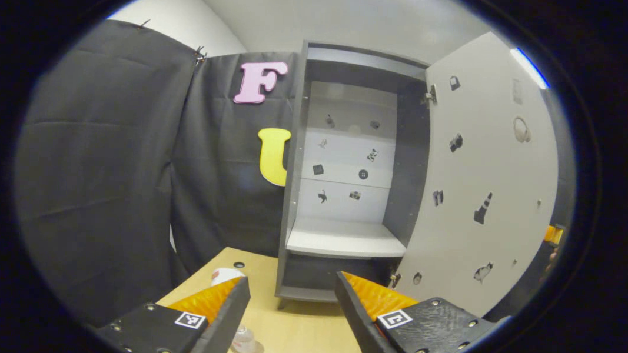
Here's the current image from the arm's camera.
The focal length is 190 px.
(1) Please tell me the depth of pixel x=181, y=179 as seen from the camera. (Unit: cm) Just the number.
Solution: 89.0
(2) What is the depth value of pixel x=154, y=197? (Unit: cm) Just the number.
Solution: 73.1
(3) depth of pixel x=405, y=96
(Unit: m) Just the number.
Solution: 0.614
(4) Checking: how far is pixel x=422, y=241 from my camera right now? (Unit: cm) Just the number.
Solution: 40.6
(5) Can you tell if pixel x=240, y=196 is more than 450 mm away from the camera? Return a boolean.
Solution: True
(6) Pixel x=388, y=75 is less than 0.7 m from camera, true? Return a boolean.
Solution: True
